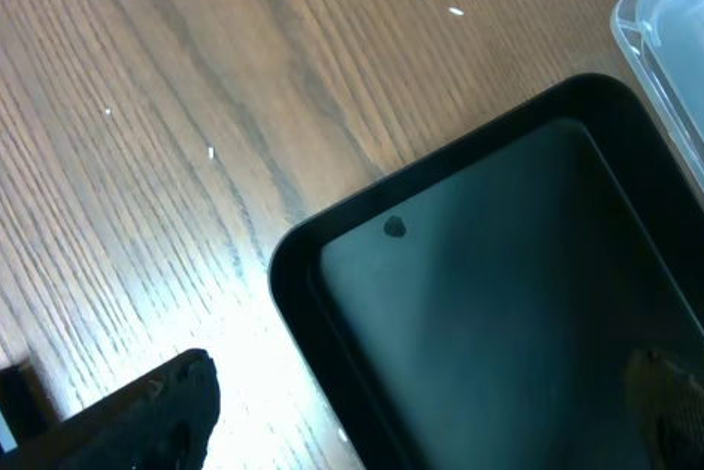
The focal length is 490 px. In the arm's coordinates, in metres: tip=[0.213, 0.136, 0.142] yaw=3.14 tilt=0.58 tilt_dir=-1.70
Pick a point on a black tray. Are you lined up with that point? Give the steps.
Black tray: at (473, 288)
Going straight down, the gripper lands at: (391, 303)
Gap right in the image ≈ 0.042 m
Gap up in the image ≈ 0.008 m
Image right, in the arm's axes = (cos(yaw), sin(yaw)) = (cos(3.14), sin(3.14)) = (-1.000, 0.002)
Image up, in the arm's axes = (-sin(yaw), cos(yaw)) = (-0.002, -1.000)
Move = gap right × image right + gap up × image up = 0.042 × (-1.000, 0.002) + 0.008 × (-0.002, -1.000) = (-0.042, -0.008) m
Goal = tip + move = (0.213, 0.136) + (-0.042, -0.008) = (0.171, 0.128) m
Length of the move = √((-0.042)² + (-0.008)²) = 0.043 m
Lined up (within 0.02 m)? 0.043 ≥ 0.02, so no
